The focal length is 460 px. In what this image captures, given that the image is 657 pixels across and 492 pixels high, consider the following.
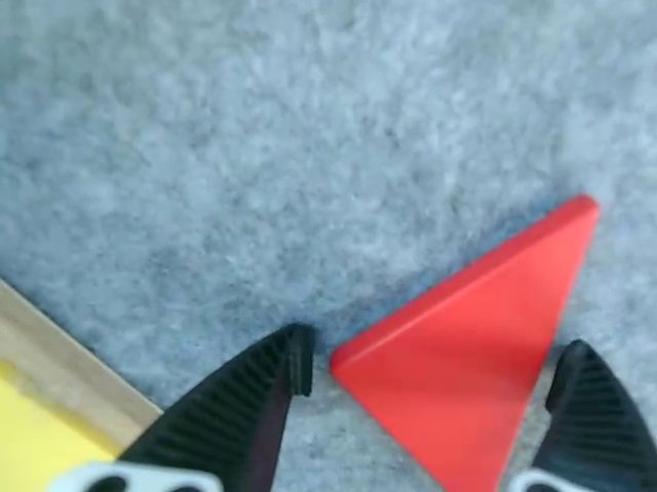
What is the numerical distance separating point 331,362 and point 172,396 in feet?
0.151

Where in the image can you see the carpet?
[308, 154]

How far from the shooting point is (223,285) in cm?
10.9

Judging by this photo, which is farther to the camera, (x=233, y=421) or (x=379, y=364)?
(x=379, y=364)

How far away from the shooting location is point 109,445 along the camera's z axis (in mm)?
120

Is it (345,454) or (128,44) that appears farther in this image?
(345,454)

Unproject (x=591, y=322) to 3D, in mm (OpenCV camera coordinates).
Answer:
(61, 18, 112)

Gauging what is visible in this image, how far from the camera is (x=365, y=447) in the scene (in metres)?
0.131

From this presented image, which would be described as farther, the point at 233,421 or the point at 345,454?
the point at 345,454

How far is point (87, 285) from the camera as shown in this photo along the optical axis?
0.362 feet

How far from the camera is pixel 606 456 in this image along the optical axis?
0.260 feet

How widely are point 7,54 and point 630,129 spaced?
122 millimetres

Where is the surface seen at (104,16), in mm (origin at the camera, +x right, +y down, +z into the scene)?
(-43, -42, 85)

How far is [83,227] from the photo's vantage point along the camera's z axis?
0.104 meters

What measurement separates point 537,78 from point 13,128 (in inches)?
4.12

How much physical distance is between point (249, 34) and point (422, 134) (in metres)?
0.038

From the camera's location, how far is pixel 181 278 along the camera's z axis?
109 millimetres

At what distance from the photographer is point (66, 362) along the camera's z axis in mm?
111
